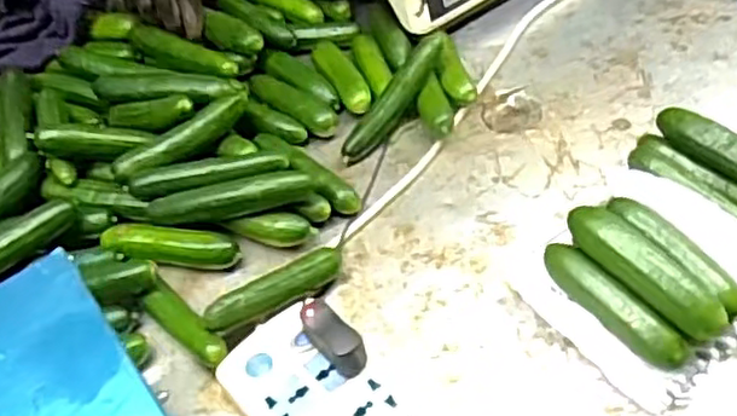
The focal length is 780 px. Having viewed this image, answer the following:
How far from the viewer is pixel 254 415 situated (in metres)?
0.557

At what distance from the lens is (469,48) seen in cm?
83.5

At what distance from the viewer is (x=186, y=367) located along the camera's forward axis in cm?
61.7

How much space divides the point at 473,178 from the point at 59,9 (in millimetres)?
495

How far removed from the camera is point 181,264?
67.0 centimetres

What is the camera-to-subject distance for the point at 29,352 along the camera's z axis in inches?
17.24

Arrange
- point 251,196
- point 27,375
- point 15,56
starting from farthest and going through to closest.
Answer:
1. point 15,56
2. point 251,196
3. point 27,375

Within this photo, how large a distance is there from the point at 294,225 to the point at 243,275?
0.062 meters

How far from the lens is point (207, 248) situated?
662 mm

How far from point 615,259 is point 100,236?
16.99 inches

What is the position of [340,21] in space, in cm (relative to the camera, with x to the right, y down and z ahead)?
(-3.2, -20.9, 87.5)

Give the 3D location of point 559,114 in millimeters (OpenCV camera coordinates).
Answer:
(185, -91, 755)

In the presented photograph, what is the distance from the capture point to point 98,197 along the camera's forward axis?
705mm

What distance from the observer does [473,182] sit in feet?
2.320

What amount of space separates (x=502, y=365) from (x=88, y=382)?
305 mm

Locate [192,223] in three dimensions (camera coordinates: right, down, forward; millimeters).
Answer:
(-153, 13, 678)

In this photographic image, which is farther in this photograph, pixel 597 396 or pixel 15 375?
pixel 597 396

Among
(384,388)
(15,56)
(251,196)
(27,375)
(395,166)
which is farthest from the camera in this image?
(15,56)

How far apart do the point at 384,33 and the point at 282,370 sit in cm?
40.9

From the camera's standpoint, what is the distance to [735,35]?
795 mm

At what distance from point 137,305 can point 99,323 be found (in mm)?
212

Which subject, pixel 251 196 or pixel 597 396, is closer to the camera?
pixel 597 396

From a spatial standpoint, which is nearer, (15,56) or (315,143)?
(315,143)
